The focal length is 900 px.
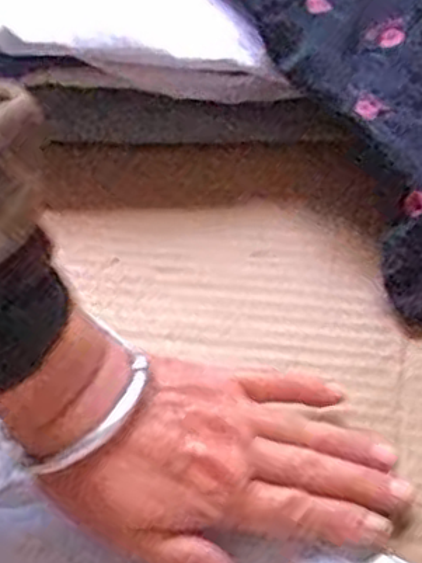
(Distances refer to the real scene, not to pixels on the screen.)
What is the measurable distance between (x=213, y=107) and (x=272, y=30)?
5.1 cm

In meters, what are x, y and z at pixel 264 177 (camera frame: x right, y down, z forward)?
(0.028, -0.054, 0.469)

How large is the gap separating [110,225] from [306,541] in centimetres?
19.9

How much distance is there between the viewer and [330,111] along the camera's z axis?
17.29 inches

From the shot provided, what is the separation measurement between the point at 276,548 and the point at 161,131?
0.232 metres

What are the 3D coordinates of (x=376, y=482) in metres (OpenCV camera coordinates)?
(0.070, 0.085, 0.376)

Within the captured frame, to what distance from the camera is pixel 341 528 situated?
367 mm

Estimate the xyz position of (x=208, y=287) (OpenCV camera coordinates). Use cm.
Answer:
(-0.1, 0.3, 45.7)

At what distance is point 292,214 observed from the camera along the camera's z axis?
1.517 ft

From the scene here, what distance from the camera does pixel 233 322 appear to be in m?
0.449

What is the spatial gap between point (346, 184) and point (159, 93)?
0.111 m

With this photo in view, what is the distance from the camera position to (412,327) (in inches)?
16.98

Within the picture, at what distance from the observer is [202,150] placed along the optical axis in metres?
0.483

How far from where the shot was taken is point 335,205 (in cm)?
45.1

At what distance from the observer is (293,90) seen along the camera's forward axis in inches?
17.61

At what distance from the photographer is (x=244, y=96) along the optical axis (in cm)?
46.5

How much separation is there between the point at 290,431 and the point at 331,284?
0.094 metres
